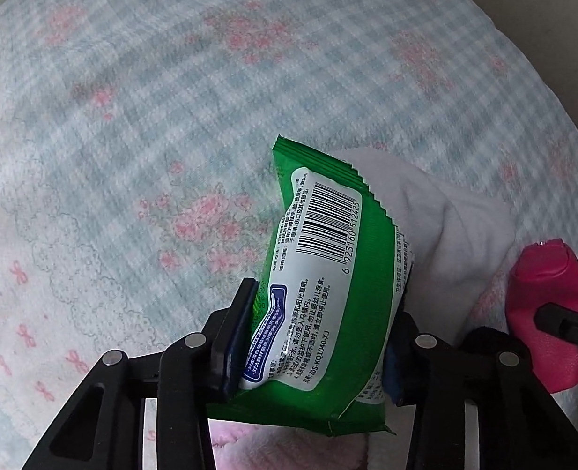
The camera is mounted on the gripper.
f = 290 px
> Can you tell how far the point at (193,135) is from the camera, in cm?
13.1 cm.
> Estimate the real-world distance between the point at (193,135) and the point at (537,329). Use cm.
It comes to 22.1 cm.
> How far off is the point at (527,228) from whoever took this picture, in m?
Around 0.157 m.
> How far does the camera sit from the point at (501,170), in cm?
I'd say 15.6 cm.
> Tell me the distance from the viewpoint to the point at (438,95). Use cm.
The point at (438,95) sits about 15.2 cm away.
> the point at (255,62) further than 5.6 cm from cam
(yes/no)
Yes.
